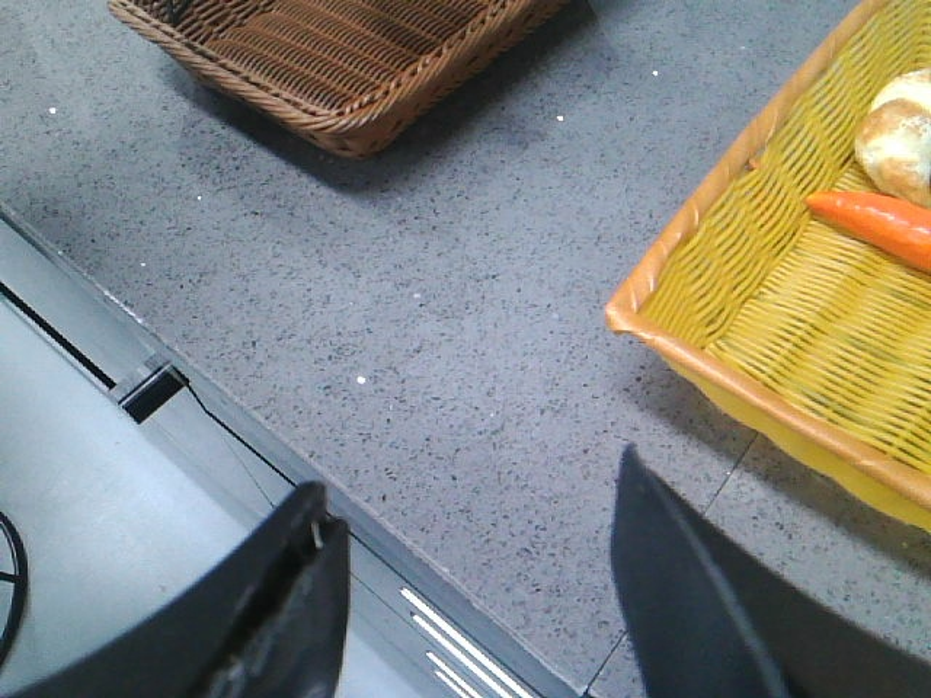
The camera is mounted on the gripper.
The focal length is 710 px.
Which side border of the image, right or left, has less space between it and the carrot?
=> Right.
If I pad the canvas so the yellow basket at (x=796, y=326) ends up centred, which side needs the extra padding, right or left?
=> Right.
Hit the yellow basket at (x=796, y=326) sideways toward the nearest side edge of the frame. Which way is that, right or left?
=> Right.
